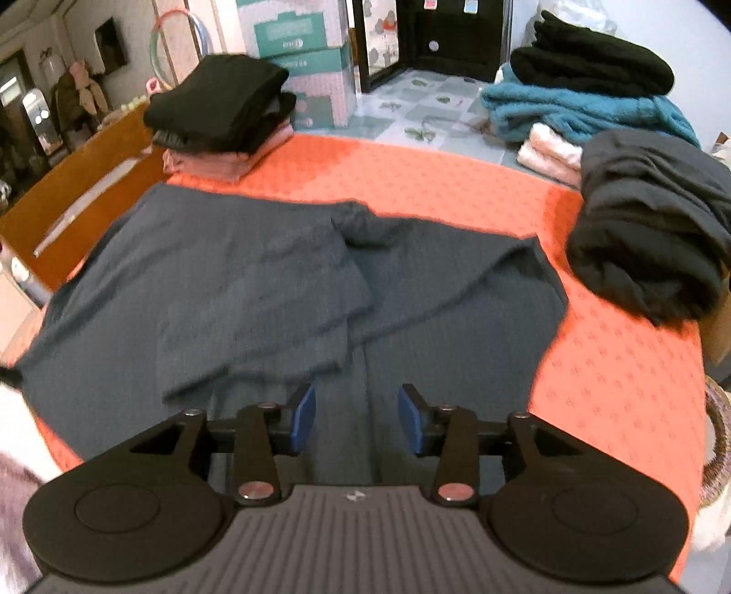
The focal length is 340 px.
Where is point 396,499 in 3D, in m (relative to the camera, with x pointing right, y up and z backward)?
(0.007, -0.034, -0.054)

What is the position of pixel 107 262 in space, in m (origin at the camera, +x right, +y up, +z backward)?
(-0.333, 0.064, -0.357)

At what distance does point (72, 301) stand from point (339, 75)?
51.4 cm

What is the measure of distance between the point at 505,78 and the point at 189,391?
669 millimetres

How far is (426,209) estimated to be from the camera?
37.0cm

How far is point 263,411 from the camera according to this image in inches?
3.65

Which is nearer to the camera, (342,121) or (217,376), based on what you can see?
(217,376)

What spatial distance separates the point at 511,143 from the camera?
47.0cm

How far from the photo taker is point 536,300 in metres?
0.268

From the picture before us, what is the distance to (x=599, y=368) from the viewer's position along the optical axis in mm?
235

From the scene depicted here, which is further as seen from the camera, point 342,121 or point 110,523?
point 342,121

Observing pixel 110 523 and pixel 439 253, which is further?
pixel 439 253

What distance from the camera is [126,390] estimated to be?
0.828 feet

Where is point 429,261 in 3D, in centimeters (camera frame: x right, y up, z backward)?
(6.5, 4.6, -30.7)

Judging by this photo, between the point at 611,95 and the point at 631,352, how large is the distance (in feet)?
1.141

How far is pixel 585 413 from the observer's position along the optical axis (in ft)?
0.706

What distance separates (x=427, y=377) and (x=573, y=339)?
0.139 meters

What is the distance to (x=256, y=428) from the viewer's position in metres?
0.082

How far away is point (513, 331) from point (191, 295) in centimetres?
30.3

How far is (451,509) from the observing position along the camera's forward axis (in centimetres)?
5.1

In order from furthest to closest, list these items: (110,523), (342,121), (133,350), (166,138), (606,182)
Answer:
(342,121), (166,138), (133,350), (606,182), (110,523)

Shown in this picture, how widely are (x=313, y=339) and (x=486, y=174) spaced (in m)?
0.330

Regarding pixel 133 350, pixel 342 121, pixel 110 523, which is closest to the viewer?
pixel 110 523
